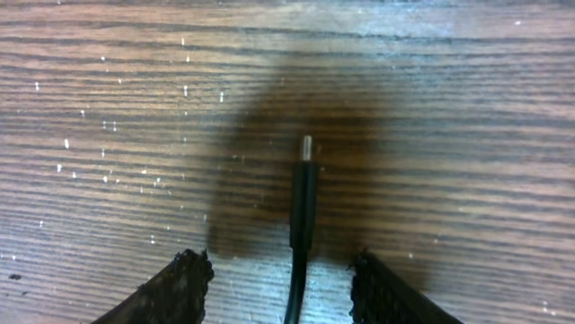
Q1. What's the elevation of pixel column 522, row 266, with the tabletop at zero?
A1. Pixel column 522, row 266 is 0.0 centimetres above the tabletop.

